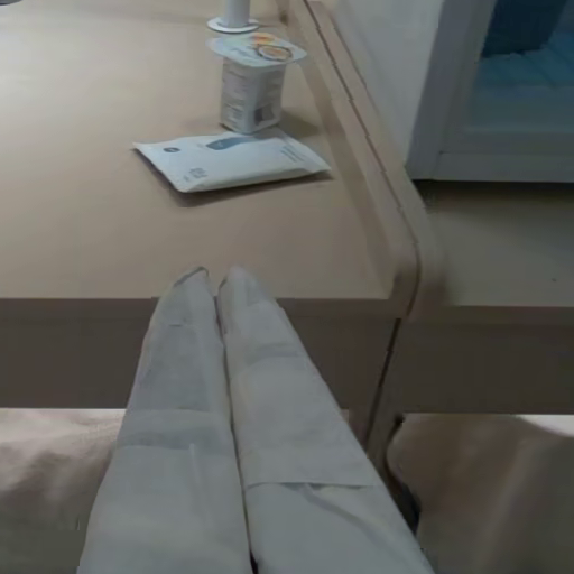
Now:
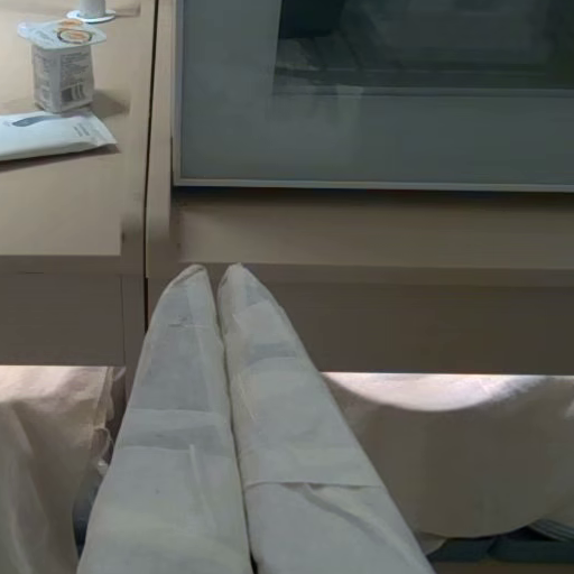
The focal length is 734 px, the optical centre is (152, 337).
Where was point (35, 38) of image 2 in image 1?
[233, 55]
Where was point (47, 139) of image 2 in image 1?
[260, 165]
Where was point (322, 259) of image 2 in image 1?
out of view
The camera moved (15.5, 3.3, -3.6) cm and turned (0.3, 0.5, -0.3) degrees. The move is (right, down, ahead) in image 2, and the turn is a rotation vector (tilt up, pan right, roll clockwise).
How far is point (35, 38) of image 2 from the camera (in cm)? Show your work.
In image 1: (233, 55)
Lens distortion: small
Without the rotation = (233, 55) rotated by (-0.3, -0.5, 0.3) degrees = (228, 60)
Disparity in x = 228 - 35 = 193 px
Pixels from centre = 228 - 152 = 76 px
Depth = (focal length * move right - pixels from centre * move ahead) / disparity = (734 * 15.5 - 76 * (-3.6)) / 193 = (11377 - (-273.6)) / 193 = 11650.6 / 193 = 60.4 cm
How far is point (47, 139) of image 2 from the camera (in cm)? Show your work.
In image 1: (260, 165)
Lens distortion: small
Without the rotation = (260, 165) rotated by (-0.3, -0.5, 0.3) degrees = (254, 170)
Disparity in x = 254 - 47 = 207 px
Pixels from centre = 254 - 152 = 102 px
Depth = (focal length * move right - pixels from centre * move ahead) / disparity = (734 * 15.5 - 102 * (-3.6)) / 207 = (11377 - (-367.2)) / 207 = 11744.2 / 207 = 56.7 cm
